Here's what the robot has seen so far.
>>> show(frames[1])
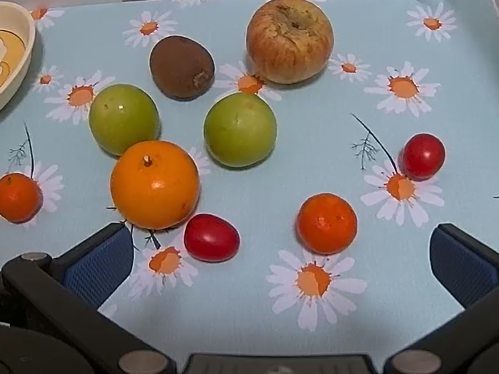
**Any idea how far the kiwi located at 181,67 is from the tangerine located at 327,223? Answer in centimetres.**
17.6

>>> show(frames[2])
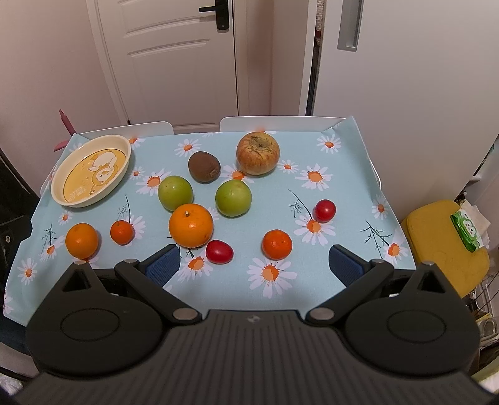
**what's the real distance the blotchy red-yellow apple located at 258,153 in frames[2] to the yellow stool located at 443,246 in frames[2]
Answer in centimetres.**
80.6

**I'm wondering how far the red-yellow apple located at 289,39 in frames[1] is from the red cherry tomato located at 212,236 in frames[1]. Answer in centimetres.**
16.2

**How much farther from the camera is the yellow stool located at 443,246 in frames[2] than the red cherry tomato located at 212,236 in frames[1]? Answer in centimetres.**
35.8

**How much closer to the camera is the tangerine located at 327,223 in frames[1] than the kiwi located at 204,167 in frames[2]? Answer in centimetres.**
8.8

